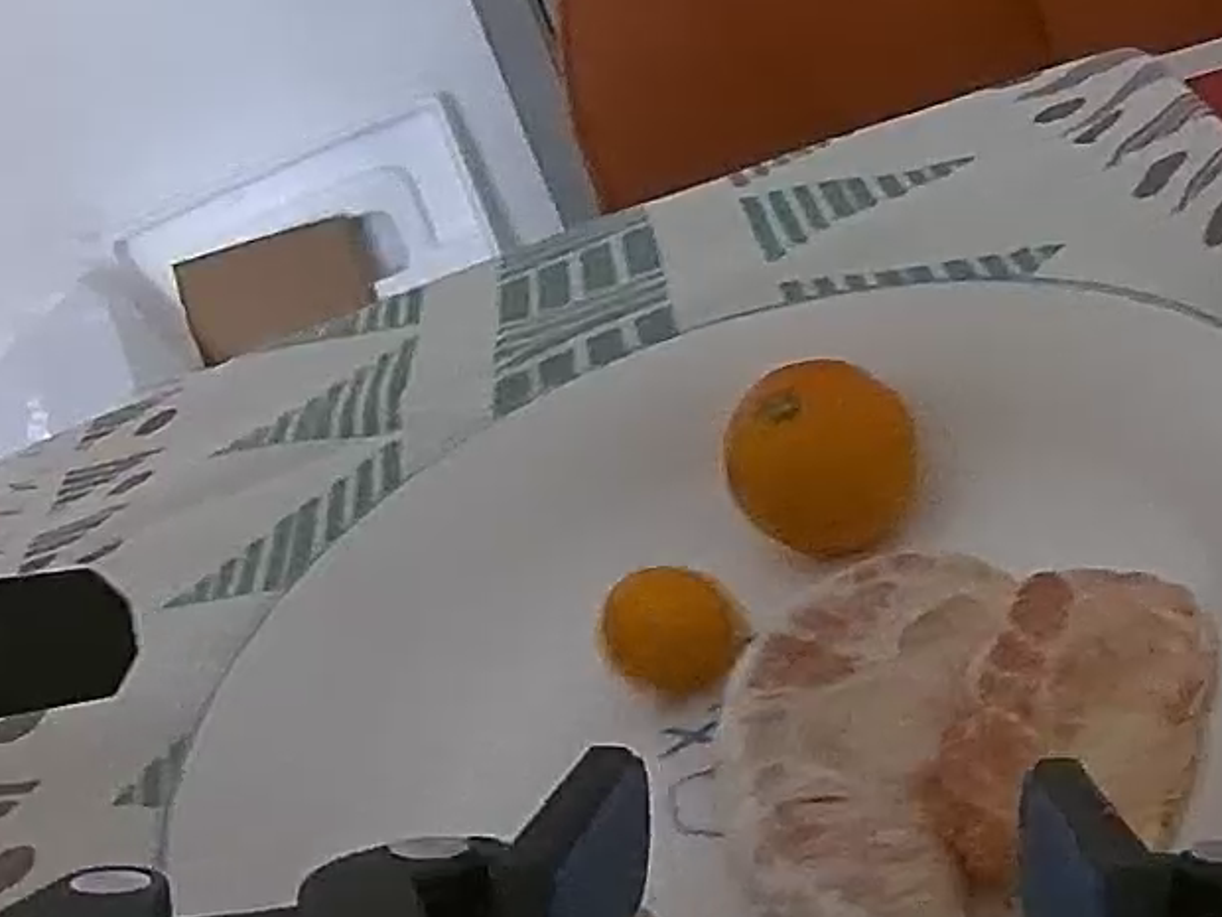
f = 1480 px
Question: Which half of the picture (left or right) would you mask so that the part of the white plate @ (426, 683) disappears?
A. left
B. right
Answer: A

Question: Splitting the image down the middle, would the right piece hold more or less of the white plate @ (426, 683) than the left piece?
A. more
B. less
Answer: B

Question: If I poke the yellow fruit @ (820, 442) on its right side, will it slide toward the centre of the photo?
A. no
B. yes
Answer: B

